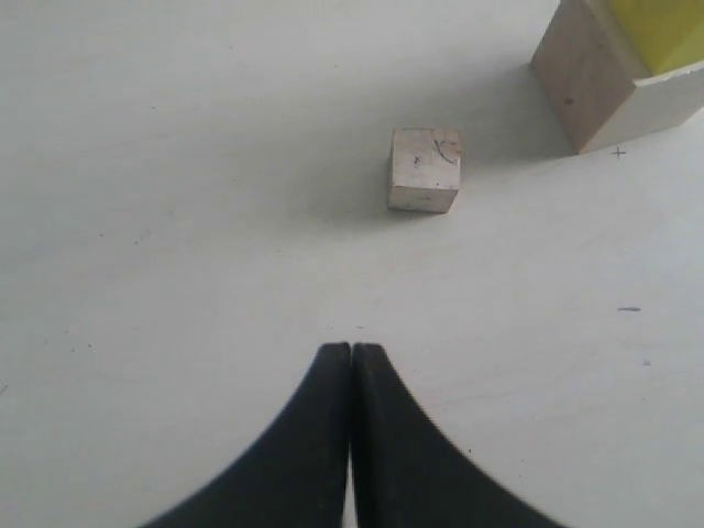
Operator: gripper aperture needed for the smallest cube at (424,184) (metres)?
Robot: Looks like 0.041 m.
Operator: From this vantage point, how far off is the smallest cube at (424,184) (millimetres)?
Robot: Roughly 317 mm.
